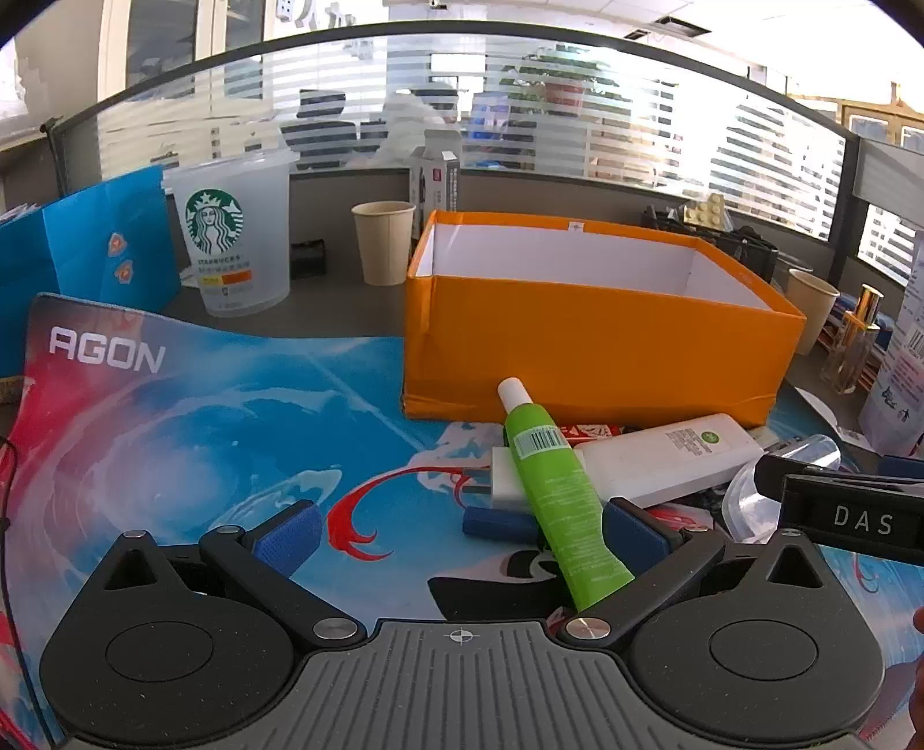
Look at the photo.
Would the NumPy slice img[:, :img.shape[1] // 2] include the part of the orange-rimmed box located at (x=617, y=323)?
no

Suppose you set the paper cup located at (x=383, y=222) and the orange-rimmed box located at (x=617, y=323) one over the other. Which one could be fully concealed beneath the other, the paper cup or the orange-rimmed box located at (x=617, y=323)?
the paper cup

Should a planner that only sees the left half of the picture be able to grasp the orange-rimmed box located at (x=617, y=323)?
no

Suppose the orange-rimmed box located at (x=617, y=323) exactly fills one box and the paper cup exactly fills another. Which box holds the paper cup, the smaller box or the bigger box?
the smaller box

